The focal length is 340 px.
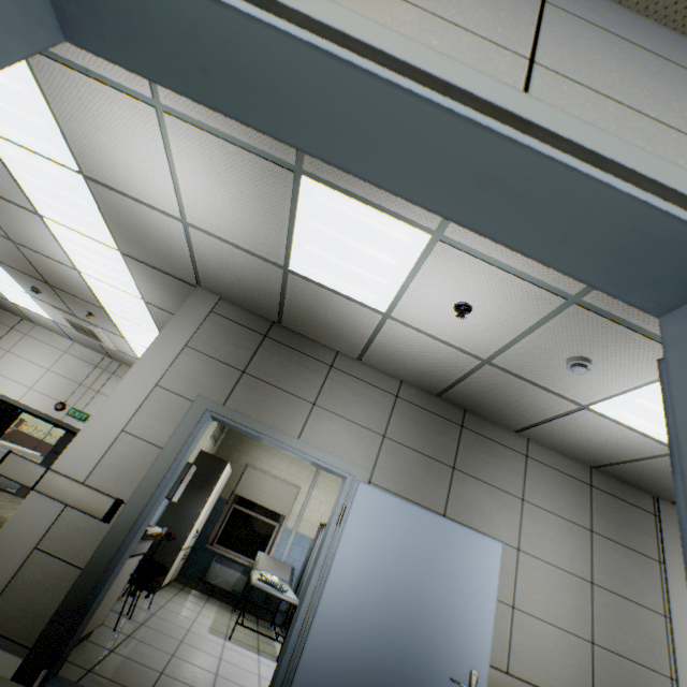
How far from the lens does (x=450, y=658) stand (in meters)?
2.71

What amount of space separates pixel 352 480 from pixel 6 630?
2.69 m

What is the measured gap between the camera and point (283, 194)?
8.02 feet

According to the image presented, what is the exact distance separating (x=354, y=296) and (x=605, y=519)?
370cm

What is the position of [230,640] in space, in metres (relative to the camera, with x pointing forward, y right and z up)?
(4.76, -1.57, -4.11)

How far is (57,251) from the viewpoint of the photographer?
14.9 feet

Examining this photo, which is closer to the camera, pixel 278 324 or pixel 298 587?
pixel 278 324

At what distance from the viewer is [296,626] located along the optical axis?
2746mm

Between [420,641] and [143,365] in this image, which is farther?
[143,365]

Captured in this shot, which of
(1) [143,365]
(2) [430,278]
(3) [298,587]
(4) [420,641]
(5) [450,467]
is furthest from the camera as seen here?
(3) [298,587]

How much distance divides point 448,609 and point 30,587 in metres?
3.21

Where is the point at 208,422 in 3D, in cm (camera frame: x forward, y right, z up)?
(341, -134, -78)

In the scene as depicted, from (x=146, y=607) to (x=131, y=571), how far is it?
1760 millimetres

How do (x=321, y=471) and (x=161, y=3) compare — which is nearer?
(x=161, y=3)

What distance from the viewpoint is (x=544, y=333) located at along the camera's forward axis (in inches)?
103

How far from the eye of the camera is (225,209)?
9.10ft

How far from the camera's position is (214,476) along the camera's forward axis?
20.2 ft

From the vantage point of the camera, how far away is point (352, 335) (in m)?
3.59

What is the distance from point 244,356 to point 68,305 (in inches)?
184

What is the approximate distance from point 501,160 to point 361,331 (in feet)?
9.31

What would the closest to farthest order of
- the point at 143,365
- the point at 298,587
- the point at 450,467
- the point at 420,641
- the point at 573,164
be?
the point at 573,164, the point at 420,641, the point at 143,365, the point at 450,467, the point at 298,587

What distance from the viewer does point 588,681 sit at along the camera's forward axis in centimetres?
303

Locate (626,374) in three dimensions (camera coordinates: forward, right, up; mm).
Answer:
(2639, 2173, -235)
